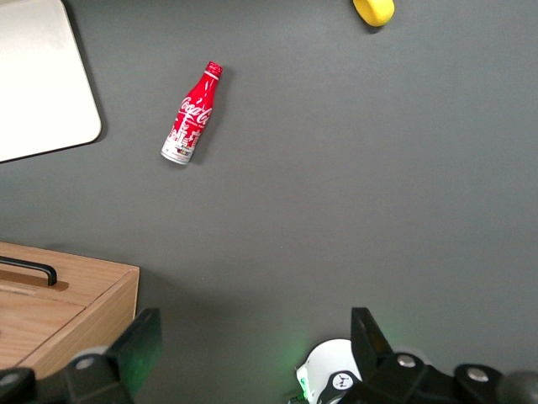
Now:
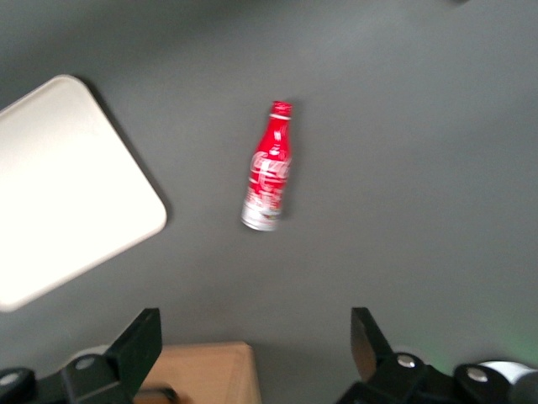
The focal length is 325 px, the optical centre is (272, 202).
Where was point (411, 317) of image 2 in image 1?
[282, 280]
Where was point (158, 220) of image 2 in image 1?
[92, 133]
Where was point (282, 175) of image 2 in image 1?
[198, 120]
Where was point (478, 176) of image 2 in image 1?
[358, 172]
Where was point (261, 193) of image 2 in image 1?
[179, 130]
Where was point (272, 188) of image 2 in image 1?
[189, 129]
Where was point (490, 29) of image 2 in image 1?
[386, 60]
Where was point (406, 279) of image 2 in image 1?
[285, 244]
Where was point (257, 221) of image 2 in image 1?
[171, 153]
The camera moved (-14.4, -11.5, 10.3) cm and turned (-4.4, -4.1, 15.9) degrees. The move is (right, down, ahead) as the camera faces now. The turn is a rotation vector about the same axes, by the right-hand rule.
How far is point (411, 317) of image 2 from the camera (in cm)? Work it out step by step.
Match in image 1: (282, 280)
Lens distortion: small
Corrected for the turn = (282, 280) rotated by (4.4, 4.1, -15.9) degrees = (322, 246)
Parallax in x = 322 - 411 = -89 px
Pixels from centre = 322 - 272 = 50 px
Depth = (focal length * move right - pixels from centre * move ahead) / parallax = (325 * (-14.4) - 50 * 10.3) / (-89) = (-4680 - 515) / (-89) = -5195 / (-89) = 58.4 cm
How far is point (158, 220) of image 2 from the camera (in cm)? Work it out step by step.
Match in image 1: (92, 133)
Lens distortion: small
Corrected for the turn = (92, 133) rotated by (4.4, 4.1, -15.9) degrees = (104, 158)
Parallax in y = 158 - 220 = -62 px
Pixels from centre = 158 - 202 = -44 px
Depth = (focal length * move down - pixels from centre * move ahead) / parallax = (325 * (-11.5) - (-44) * 10.3) / (-62) = (-3737.5 - (-453.2)) / (-62) = -3284.3 / (-62) = 53.0 cm
